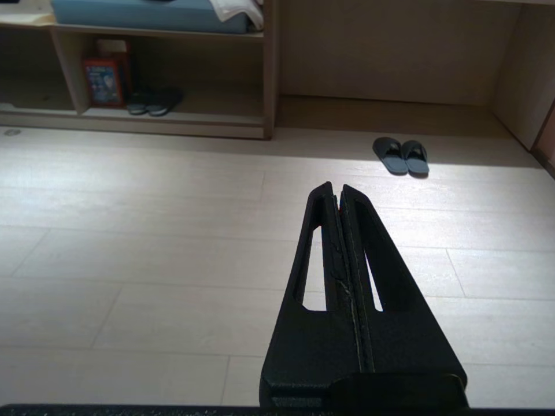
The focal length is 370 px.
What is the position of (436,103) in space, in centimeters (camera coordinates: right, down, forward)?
(88.7, -58.2, 200.8)

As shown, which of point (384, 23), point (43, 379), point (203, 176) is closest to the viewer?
point (43, 379)

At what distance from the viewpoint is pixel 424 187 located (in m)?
1.38

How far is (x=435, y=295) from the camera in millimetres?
965

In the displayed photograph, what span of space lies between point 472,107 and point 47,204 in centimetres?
204.6

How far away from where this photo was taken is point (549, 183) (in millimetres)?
1406

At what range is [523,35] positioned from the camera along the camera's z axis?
5.443 feet

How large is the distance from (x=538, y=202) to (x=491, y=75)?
2.999ft

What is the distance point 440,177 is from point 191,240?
3.195 ft

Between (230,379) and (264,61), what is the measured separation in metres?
1.15

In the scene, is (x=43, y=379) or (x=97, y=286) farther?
(x=97, y=286)

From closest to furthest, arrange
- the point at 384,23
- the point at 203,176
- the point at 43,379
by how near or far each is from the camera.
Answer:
the point at 43,379 < the point at 203,176 < the point at 384,23

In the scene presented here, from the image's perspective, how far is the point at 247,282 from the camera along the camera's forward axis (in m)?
1.01

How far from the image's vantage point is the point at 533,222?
120.9cm

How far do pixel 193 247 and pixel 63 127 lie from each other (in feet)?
3.29

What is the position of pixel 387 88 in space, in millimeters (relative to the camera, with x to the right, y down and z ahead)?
(603, -650, 1988)

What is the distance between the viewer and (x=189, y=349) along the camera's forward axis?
0.86 meters

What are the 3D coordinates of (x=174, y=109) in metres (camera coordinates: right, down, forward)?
(-0.454, -0.443, 1.722)

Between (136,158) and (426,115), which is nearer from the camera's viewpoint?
(136,158)

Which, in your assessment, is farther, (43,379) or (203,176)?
(203,176)

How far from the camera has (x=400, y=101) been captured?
2019 millimetres

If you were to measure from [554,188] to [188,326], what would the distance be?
1.43m

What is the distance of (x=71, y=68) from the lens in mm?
1567
